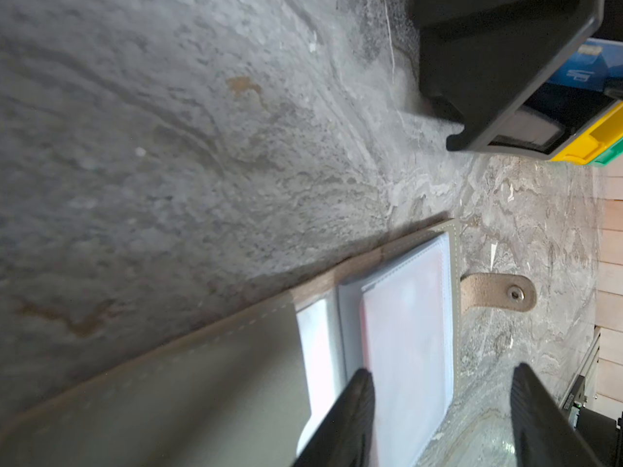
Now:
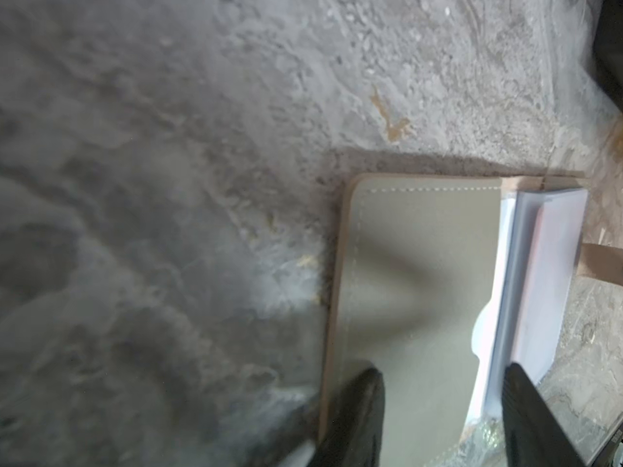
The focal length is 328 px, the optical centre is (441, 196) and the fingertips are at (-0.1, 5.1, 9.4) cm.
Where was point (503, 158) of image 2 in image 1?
[312, 255]
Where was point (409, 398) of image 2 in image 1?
out of view
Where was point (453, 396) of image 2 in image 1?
out of view
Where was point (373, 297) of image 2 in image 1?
out of view
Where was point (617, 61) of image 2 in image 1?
[447, 98]
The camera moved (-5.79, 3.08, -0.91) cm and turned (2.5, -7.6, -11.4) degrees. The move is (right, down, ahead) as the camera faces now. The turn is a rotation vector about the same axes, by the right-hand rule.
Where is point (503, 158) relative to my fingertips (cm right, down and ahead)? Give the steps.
In image 1: (312, 255)
Lens distortion: small
Corrected for the turn = (312, 255) rotated by (-2.5, 7.6, 11.4) degrees = (349, 245)
Shift in x = 349 − 503 = -154 px
Pixels from centre = 349 − 441 = -92 px
Depth = (focal length × move right − pixels from centre × move ahead) / shift = (328 × (-5.79) − (-92) × (-0.91)) / (-154) = (-1899.12 − 83.72) / (-154) = -1982.84 / (-154) = 12.9 cm
Right of the camera = (x − centre x) × depth / focal length = (503 − 441) × 12.9 / 328 = 2.4 cm
Down from the camera = (y − centre y) × depth / focal length = (158 − 196) × 12.9 / 328 = -1.5 cm
From the fingertips = (right, down, depth) − fingertips = (2.4, -1.5, 12.9) − (-0.1, 5.1, 9.4) = (2.5, -6.6, 3.5) cm
Would the fingertips close on that exact spot? no
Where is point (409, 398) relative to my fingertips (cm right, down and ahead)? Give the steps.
In image 1: out of view, so can't triangulate
Estimated depth ≈ 10.6 cm
Right of the camera ≈ -1.0 cm
Down from the camera ≈ 6.1 cm
From the fingertips = (right, down, depth) − fingertips = (-1.0, 6.1, 10.6) − (-0.1, 5.1, 9.4) = (-0.9, 1.0, 1.2) cm
Would the fingertips close on that exact spot? maybe
